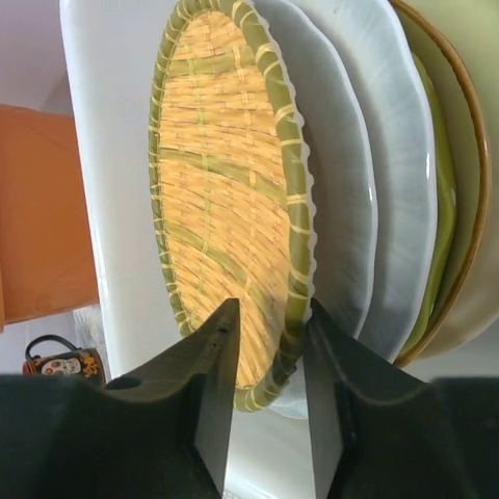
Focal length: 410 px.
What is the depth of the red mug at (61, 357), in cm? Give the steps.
True size ≈ 14.4 cm
Edges: (25, 352), (102, 364)
Apparent size = √((102 - 25)² + (364 - 352)²) = 78 px
Depth = focal length × true size / apparent size = 410 × 14.4 / 78 = 75.7 cm
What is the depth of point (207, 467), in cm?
7.5
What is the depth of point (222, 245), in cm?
19.0
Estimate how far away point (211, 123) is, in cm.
18.1
